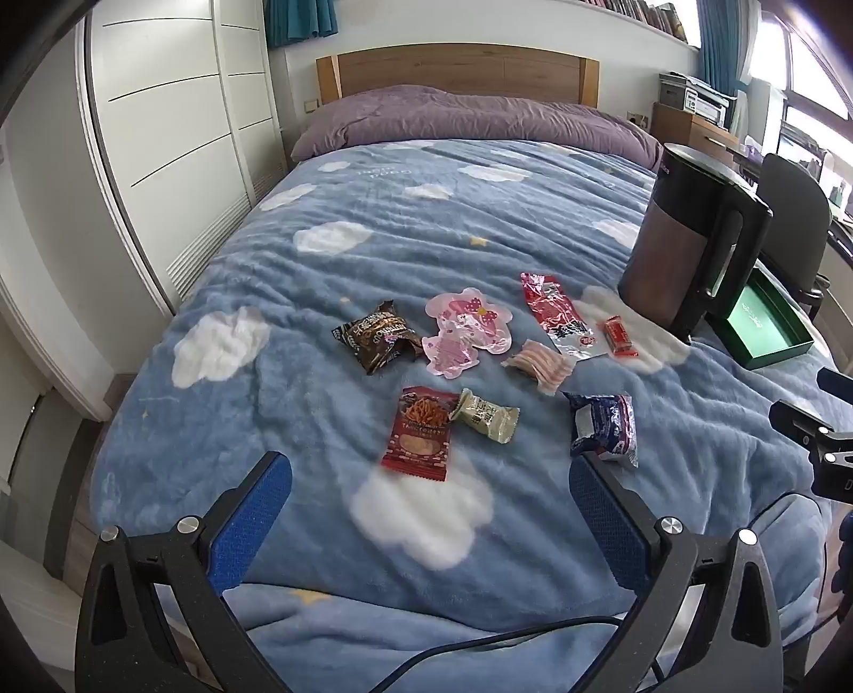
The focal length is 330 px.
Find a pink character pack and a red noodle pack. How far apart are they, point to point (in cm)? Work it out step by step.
Pink character pack: at (466, 331), depth ≈ 36.0 cm
Red noodle pack: at (421, 435), depth ≈ 28.8 cm
Gap across the image ≈ 11.1 cm
Depth gap = 36.0 - 28.8 = 7.2 cm
Distance = √(gap across the image² + depth gap²) = √(11.1² + 7.2²) = 13.2 cm
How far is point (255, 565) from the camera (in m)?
0.210
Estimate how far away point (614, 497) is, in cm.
7.9
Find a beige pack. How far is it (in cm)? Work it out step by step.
Pixel: (489, 415)
Opposite edges: (457, 405), (515, 428)
Span in pixels = √((515 - 457)² + (428 - 405)²) = 62 px
Actual span ≈ 5.8 cm
Distance from the camera = focal length × actual span / span in pixels = 330 × 5.8 / 62 = 30.9 cm
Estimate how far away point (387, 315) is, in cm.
36.4
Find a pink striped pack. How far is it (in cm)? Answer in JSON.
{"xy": [538, 365], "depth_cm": 31.3}
